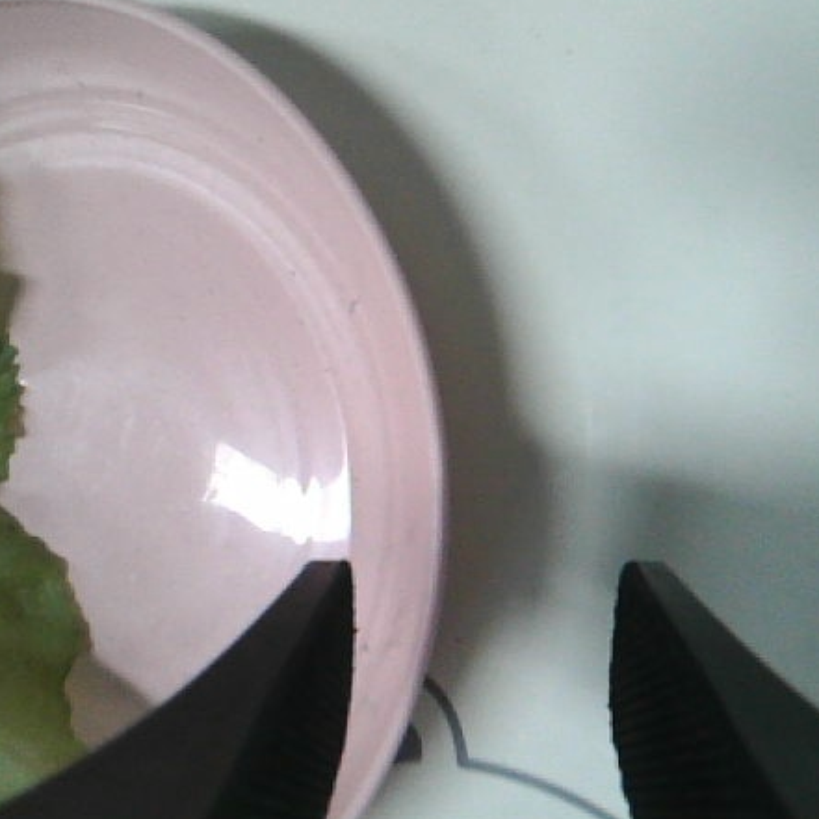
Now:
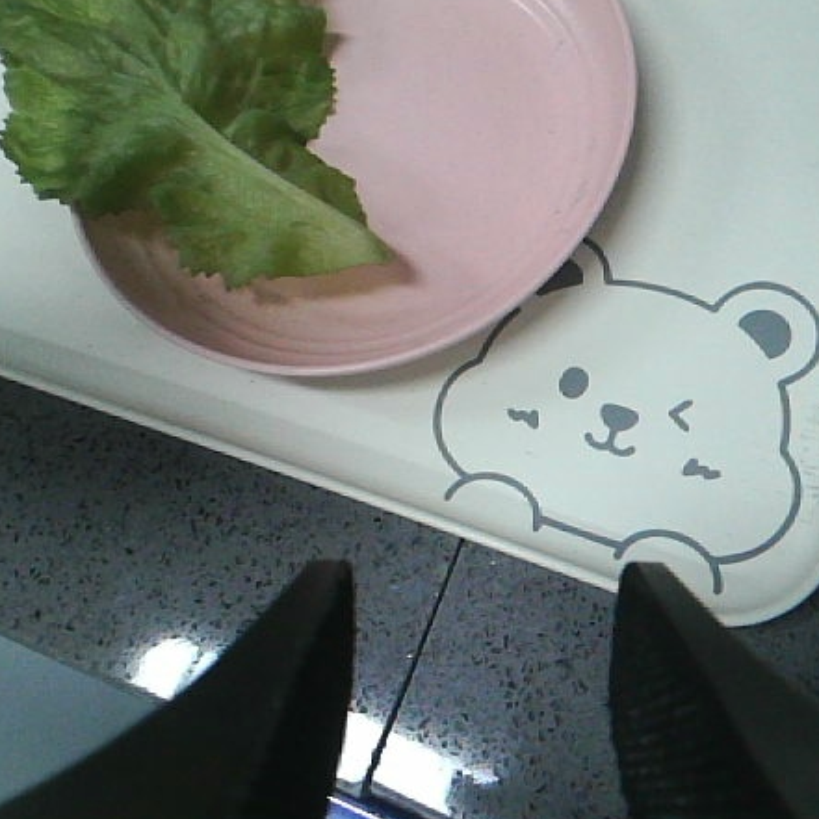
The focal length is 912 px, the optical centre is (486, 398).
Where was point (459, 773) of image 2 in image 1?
out of view
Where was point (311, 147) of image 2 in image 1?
[0, 497]
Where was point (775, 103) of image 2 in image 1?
[746, 402]
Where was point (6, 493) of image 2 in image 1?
out of view
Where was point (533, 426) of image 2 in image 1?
out of view
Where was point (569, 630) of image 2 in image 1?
out of view
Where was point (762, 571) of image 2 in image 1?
out of view
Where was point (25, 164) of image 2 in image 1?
out of view
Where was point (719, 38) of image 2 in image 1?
[638, 246]
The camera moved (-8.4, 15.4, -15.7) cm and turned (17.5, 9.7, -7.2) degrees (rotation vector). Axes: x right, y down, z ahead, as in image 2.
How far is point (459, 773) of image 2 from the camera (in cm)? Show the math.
Match in image 1: out of view, so can't triangulate
Estimated depth ≈ 25.8 cm
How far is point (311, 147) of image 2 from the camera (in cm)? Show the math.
Match in image 1: (0, 497)
Lens distortion: small
With the camera's turn undone = (0, 497) rotated by (-17.5, -9.7, 7.2) degrees = (-303, 741)
Disparity in x = -303 - 311 = -614 px
Pixels from centre = -303 - 486 = -789 px
Depth = (focal length * move right - pixels from centre * move ahead) / disparity = (912 * (-8.4) - (-789) * (-15.7)) / (-614) = (-7660.8 - 12387.3) / (-614) = -20048.1 / (-614) = 32.7 cm
